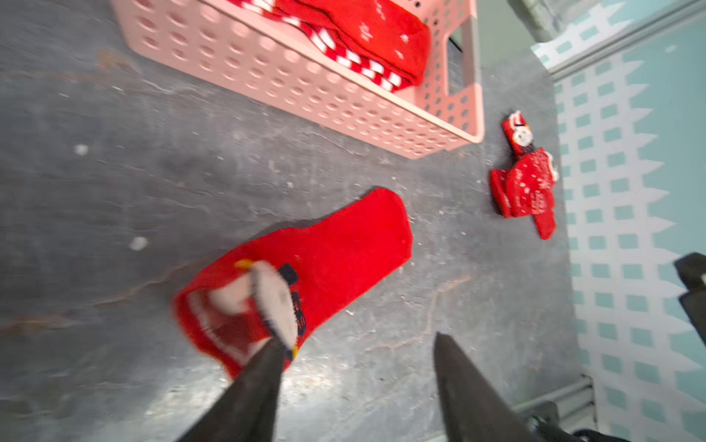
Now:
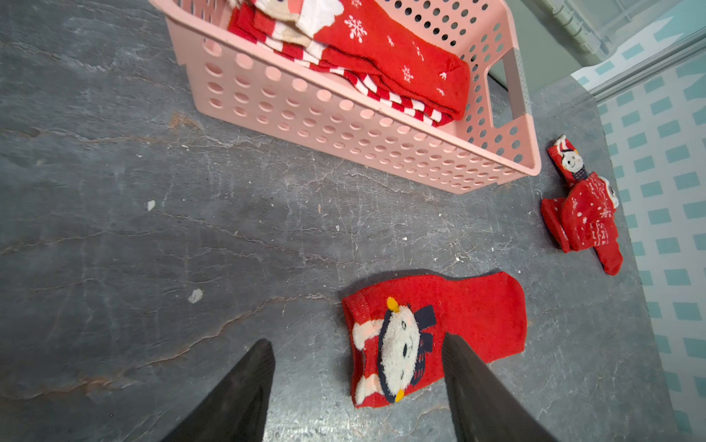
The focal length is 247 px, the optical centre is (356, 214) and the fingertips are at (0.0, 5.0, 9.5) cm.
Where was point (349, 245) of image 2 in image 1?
[301, 201]
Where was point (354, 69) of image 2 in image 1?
[309, 20]
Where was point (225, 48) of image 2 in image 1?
out of view
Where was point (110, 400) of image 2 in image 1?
[50, 338]
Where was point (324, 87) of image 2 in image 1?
[266, 34]
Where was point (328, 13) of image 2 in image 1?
out of view
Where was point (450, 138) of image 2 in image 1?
[398, 100]
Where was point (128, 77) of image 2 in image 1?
[41, 2]
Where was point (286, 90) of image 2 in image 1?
[227, 34]
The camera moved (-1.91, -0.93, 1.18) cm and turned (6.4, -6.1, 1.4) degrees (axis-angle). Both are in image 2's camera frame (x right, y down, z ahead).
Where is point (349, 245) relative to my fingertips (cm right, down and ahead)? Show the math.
In image 1: (301, 201)
Lens distortion: small
With the camera's turn undone = (301, 201) rotated by (-6.4, 6.1, -1.4) degrees = (328, 230)
Disparity in x = 328 - 349 = -21 px
Pixels from centre = 328 - 356 = -28 px
Depth = (focal length * move right - pixels from centre * move ahead) / disparity = (247 * (-1.91) - (-28) * 1.18) / (-21) = (-471.77 - (-33.04)) / (-21) = -438.73 / (-21) = 20.9 cm
Right of the camera ~ -0.6 cm
Down from the camera ~ 2.4 cm
Offset = (right, down, depth) - fingertips = (-0.6, 2.4, 20.9) - (0.0, 5.0, 9.5) = (-0.6, -2.6, 11.4) cm
Between the fingers? no
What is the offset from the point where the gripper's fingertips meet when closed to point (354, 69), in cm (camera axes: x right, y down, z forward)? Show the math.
In image 1: (309, 20)
Lens distortion: small
With the camera's turn undone = (309, 20) rotated by (-6.4, 6.1, -1.4) degrees = (334, 64)
Disparity in x = 334 - 354 = -20 px
Pixels from centre = 334 - 356 = -22 px
Depth = (focal length * move right - pixels from centre * move ahead) / disparity = (247 * (-1.91) - (-22) * 1.18) / (-20) = (-471.77 - (-25.96)) / (-20) = -445.81 / (-20) = 22.3 cm
Right of the camera ~ -0.2 cm
Down from the camera ~ -12.3 cm
Offset = (right, down, depth) - fingertips = (-0.2, -12.3, 22.3) - (0.0, 5.0, 9.5) = (-0.2, -17.3, 12.8) cm
Between the fingers? no
